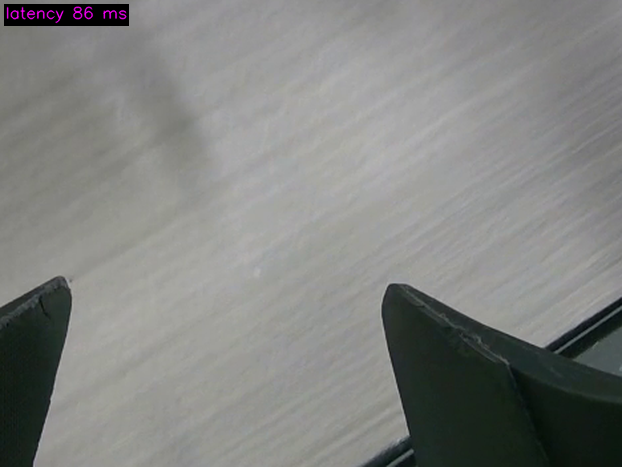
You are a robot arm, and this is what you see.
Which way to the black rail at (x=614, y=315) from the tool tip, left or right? right
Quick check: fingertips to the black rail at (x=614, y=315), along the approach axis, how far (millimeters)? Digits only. 118
